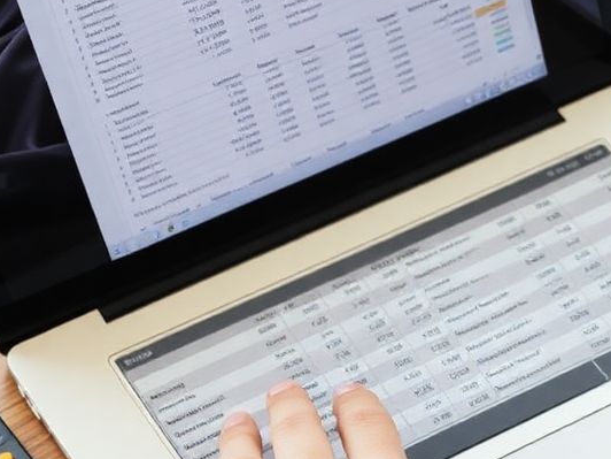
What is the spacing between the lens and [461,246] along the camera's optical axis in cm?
81

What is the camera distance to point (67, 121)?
74 centimetres

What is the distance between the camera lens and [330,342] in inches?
30.2

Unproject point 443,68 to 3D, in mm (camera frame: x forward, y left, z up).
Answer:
(811, -80, 93)

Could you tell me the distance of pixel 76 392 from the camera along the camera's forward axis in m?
0.76

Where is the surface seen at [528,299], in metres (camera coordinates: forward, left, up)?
(0.78, -0.12, -0.04)

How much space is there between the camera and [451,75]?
2.68 ft

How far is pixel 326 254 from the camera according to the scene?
806 mm

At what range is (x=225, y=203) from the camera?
787mm

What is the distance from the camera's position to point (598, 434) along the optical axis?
724 mm

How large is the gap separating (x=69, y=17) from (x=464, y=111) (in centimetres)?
24

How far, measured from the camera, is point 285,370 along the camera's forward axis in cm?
76

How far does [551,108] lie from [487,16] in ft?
0.26

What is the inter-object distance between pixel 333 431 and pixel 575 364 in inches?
5.4

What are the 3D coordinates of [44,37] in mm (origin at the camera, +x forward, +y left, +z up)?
(720, 131, 96)

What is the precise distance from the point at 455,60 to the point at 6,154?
260mm

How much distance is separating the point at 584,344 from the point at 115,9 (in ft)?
1.00

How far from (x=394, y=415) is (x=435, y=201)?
0.15 meters
